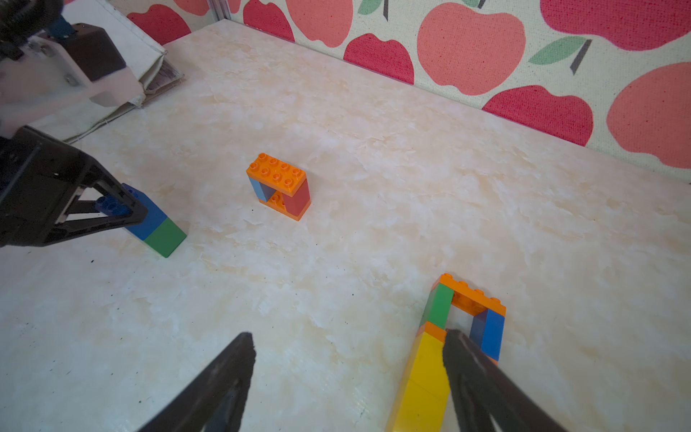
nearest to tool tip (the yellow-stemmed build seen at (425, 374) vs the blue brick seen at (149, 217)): yellow-stemmed build
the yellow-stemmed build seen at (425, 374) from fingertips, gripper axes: right: 6.6 cm, down: 12.1 cm, forward: 6.2 cm
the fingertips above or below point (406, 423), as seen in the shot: above
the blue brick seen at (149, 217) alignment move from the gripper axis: left: 20.0 cm, down: 2.8 cm
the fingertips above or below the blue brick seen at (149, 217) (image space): below
